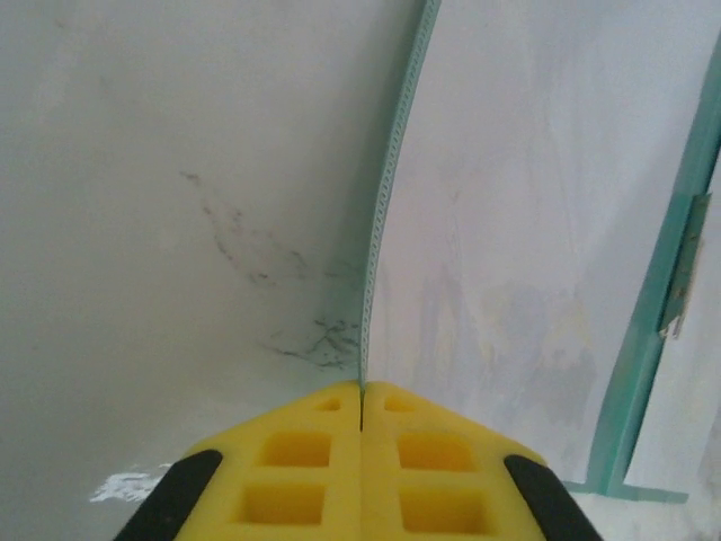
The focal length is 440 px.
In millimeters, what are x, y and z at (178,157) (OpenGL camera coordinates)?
(-36, 22, -87)

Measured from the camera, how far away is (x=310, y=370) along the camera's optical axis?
114 mm

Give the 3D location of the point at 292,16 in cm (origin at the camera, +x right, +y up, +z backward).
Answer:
(-1.5, 5.6, -9.8)

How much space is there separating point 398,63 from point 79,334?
0.325 feet

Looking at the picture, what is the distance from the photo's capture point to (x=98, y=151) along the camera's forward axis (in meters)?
0.08

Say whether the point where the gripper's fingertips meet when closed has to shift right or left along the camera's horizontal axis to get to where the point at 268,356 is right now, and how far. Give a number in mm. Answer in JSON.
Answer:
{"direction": "left", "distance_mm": 23}

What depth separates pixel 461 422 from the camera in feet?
0.24

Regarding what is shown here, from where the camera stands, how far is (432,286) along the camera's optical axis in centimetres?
13.9

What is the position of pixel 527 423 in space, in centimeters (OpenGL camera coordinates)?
(7.3, -6.7, -19.0)

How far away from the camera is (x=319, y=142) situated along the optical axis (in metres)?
0.11

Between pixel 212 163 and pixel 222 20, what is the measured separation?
0.03 m

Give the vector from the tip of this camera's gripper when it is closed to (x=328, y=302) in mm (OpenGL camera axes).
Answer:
(-9, 21, -19)

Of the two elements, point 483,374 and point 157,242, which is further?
point 483,374

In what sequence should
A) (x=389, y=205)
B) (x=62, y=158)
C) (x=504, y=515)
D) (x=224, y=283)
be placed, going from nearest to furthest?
1. (x=504, y=515)
2. (x=62, y=158)
3. (x=224, y=283)
4. (x=389, y=205)

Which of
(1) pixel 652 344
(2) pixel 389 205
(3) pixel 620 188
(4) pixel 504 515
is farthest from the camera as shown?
(1) pixel 652 344

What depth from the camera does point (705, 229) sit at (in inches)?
11.63

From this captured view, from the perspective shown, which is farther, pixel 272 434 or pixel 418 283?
pixel 418 283

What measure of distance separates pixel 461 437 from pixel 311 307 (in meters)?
0.05

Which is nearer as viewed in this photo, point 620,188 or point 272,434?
point 272,434

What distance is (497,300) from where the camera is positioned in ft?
0.53

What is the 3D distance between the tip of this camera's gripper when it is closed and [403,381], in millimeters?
44

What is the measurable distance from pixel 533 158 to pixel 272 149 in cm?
10.9

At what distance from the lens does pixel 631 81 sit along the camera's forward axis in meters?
0.21

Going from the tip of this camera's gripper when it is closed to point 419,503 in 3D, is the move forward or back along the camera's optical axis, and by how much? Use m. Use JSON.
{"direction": "back", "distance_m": 0.038}

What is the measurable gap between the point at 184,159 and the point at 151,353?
3.9 cm

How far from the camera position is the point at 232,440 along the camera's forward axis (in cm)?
6.6

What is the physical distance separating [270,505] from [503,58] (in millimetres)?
147
